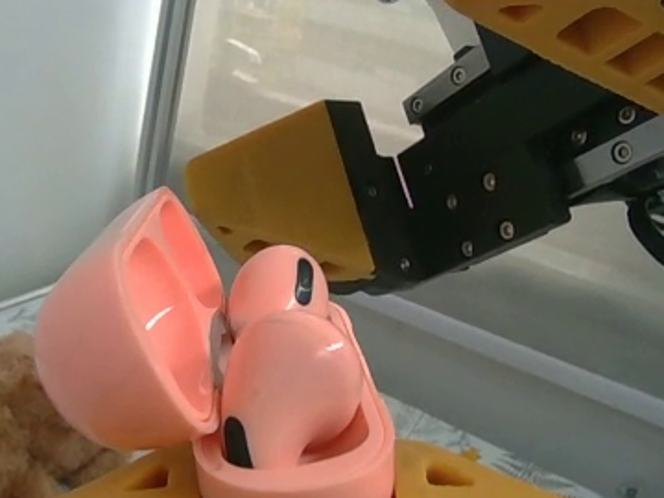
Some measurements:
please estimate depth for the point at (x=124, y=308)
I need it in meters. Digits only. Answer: 0.065
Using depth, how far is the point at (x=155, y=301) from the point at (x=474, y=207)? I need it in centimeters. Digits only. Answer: 15.1
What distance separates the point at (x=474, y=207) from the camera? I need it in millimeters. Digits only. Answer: 217
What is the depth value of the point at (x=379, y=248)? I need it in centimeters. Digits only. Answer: 22.7
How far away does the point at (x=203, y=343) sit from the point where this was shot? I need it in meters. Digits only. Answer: 0.084
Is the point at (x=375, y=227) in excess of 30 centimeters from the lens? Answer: No.
